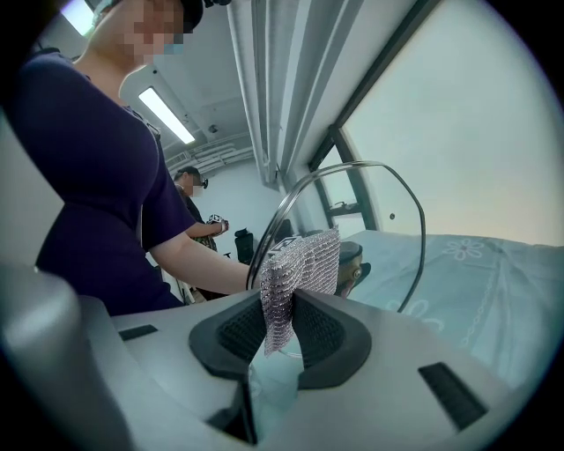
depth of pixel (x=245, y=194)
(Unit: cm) I'd estimate 308.5 cm.
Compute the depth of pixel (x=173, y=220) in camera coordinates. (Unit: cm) Roughly 21.8 cm.
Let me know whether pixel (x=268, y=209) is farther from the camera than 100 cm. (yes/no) Yes
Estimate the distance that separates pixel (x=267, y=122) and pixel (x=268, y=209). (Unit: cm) roughly 204.3 cm
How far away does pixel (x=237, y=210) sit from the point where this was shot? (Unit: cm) It's about 308.3 cm away.
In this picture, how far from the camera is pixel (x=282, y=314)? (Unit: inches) Approximately 3.5 in.
